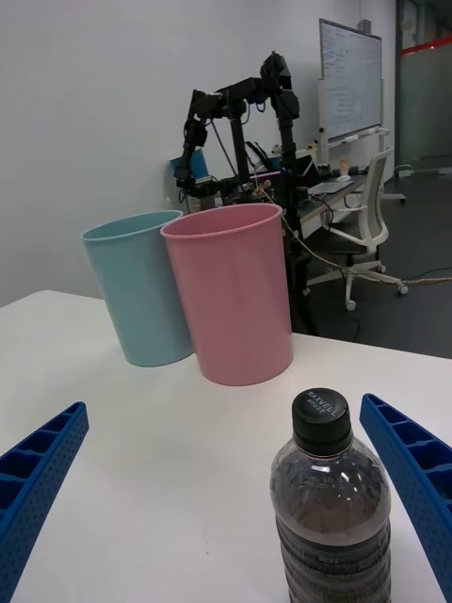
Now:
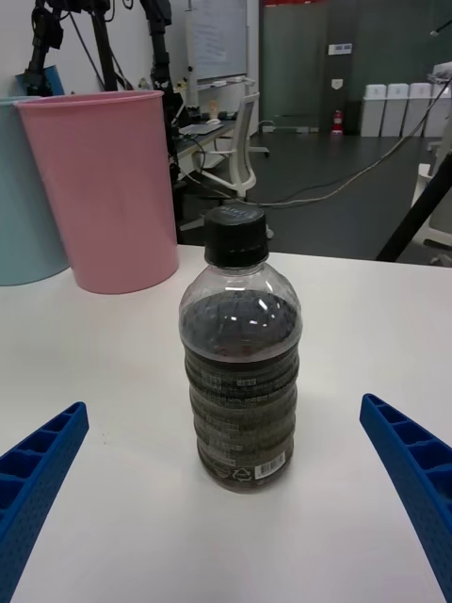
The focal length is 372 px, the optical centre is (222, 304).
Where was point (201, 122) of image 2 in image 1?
[331, 179]
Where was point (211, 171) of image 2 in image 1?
[339, 227]
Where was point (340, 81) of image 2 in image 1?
out of view
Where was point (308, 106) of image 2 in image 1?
out of view
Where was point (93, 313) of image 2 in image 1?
[210, 405]
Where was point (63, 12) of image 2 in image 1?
[207, 120]
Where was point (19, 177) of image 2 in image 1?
[159, 281]
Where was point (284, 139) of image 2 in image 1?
[424, 184]
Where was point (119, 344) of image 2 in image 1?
[229, 443]
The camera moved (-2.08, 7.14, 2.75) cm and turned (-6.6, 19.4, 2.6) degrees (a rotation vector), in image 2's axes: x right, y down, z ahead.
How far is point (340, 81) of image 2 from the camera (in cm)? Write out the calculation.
Match in image 1: out of view, so can't triangulate
Depth by eye ≈ 560.2 cm
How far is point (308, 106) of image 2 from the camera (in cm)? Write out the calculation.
Match in image 1: out of view, so can't triangulate
Depth by eye ≈ 600.4 cm
